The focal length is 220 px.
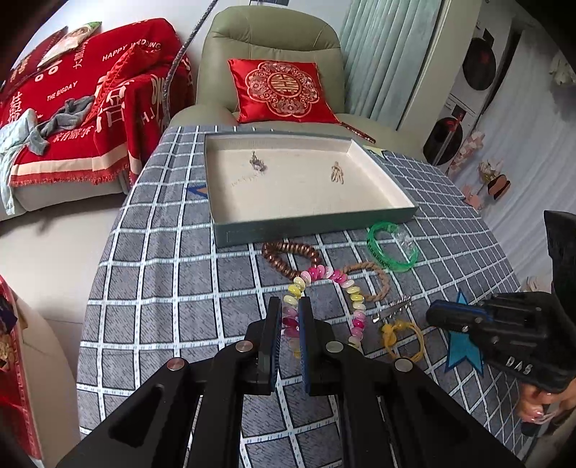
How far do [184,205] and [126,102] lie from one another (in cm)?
63.1

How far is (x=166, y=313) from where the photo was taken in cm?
16.7

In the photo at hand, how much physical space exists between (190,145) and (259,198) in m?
0.20

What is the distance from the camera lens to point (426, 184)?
1.473 ft

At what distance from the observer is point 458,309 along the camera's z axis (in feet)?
0.44

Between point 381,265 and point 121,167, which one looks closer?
point 381,265

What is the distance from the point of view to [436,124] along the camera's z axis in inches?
48.52

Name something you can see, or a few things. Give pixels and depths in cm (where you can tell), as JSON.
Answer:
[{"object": "red blanket", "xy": [69, 75]}, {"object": "braided rope ring", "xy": [378, 281]}, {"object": "green bangle", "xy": [391, 248]}, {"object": "grey checked cloth", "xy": [162, 288], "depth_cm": 17.9}, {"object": "red cushion", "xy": [281, 91], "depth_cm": 71.7}, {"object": "silver hair clip", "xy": [392, 310], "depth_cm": 21.3}]

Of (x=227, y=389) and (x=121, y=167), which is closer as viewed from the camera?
(x=227, y=389)

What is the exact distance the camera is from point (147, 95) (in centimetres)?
52.4

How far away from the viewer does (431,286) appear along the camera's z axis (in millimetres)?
247

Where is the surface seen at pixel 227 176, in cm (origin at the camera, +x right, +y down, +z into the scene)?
(-8.8, -9.8, 29.1)

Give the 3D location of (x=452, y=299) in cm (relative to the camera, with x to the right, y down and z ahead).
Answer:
(22.3, 7.4, 24.0)

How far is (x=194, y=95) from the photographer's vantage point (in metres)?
1.05

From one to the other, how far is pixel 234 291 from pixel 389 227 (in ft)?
0.72

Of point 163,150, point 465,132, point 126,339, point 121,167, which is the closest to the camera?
point 126,339

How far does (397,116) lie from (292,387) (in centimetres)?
123.8

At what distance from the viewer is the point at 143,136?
58.9 centimetres
